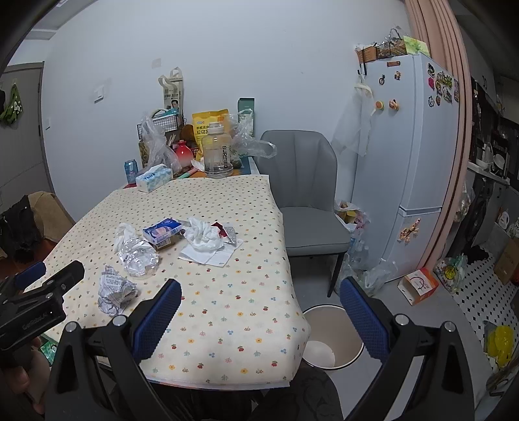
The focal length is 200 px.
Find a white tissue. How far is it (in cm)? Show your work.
Position in the image: (202, 235)
Endpoints: (198, 251), (208, 223)
Size in the image = √((208 - 198)² + (251 - 223)²) = 30 px
Real size ≈ 5.9 cm
Depth = focal length × real size / size in the image = 200 × 5.9 / 30 = 39.3 cm
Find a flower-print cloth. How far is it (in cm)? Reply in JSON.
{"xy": [238, 331], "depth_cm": 23.7}
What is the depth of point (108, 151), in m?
1.046
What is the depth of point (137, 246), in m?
0.334
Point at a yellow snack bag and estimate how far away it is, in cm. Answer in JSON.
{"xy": [200, 119], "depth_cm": 88.1}
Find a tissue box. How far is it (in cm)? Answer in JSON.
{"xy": [157, 176], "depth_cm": 69.2}
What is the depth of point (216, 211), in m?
0.533
